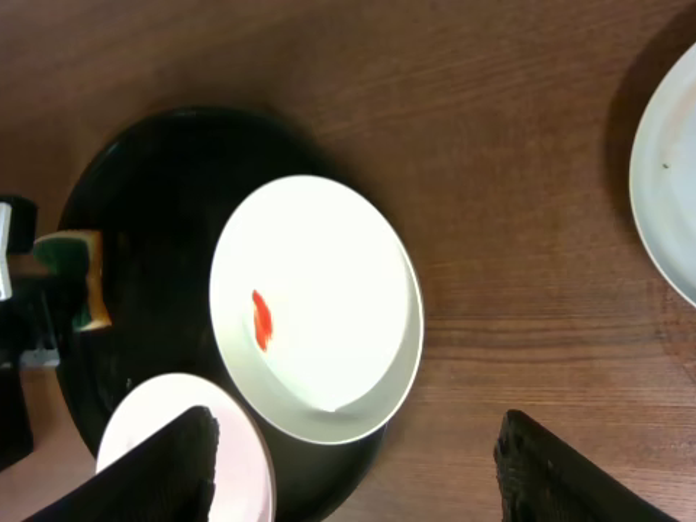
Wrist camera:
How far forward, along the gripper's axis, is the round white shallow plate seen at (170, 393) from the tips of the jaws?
10.0 inches ahead.
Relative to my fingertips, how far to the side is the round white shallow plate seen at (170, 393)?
Something like 6.5 inches to the left.
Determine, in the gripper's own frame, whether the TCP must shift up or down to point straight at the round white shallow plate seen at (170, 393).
The gripper should go down.
